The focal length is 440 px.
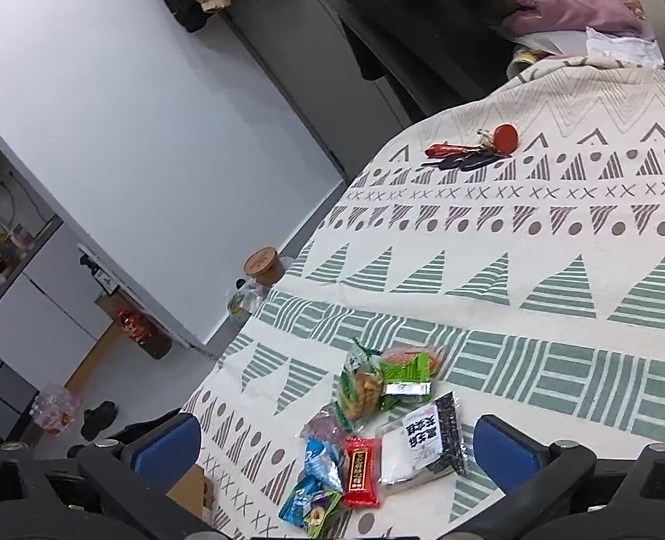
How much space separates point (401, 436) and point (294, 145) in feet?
5.06

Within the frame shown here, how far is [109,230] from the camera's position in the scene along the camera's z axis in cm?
128.7

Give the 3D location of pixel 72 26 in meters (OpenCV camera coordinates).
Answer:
(-0.861, -0.841, 1.104)

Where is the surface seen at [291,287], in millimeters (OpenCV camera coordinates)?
(-57, 24, 612)

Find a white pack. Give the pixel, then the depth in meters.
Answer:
(420, 444), 0.285 meters

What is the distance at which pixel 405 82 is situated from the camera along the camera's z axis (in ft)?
2.57

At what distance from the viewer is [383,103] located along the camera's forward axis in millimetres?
1406

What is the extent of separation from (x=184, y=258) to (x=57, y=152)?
582mm

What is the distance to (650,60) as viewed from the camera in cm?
49.3

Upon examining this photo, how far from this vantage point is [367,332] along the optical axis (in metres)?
0.45

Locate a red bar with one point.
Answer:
(362,472)

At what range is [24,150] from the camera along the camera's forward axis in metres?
1.08

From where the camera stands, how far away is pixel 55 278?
215.1 cm

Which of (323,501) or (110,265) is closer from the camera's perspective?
(323,501)

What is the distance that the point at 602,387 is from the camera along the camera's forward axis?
24.6 centimetres

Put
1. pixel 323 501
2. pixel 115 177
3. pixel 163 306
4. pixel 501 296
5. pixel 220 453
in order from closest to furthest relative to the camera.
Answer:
pixel 323 501 < pixel 501 296 < pixel 220 453 < pixel 115 177 < pixel 163 306

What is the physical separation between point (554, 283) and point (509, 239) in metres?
0.09

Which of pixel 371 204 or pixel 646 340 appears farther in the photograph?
pixel 371 204

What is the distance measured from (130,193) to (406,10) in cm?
105.3
